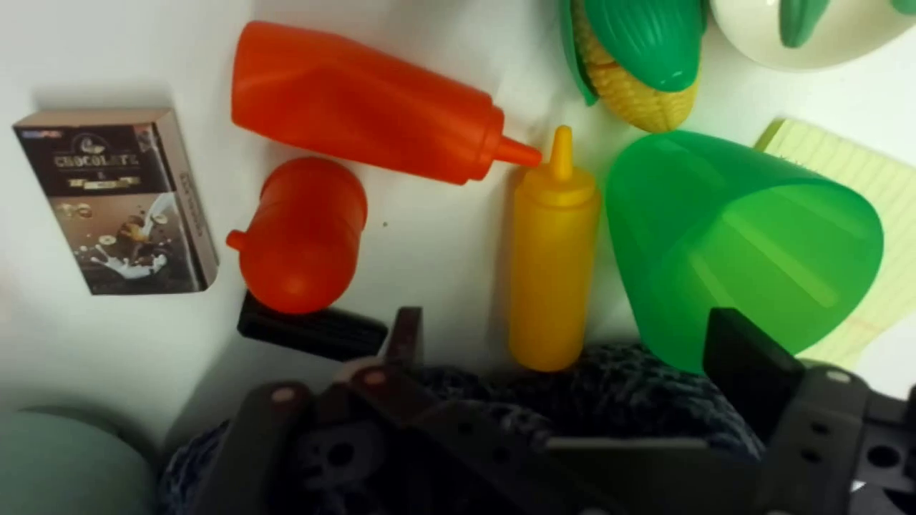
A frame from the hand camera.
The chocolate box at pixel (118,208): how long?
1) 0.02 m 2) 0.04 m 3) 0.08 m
3

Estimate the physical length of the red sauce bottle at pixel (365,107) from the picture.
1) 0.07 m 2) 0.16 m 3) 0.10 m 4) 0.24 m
3

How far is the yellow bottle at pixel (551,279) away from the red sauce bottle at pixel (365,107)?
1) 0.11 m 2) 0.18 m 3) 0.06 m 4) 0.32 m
1

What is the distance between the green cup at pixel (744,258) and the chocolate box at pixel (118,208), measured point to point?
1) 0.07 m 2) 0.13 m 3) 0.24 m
3

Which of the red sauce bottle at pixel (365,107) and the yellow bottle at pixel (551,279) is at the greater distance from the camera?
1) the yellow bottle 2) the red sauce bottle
1

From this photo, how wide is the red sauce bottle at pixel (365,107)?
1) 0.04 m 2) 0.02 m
1

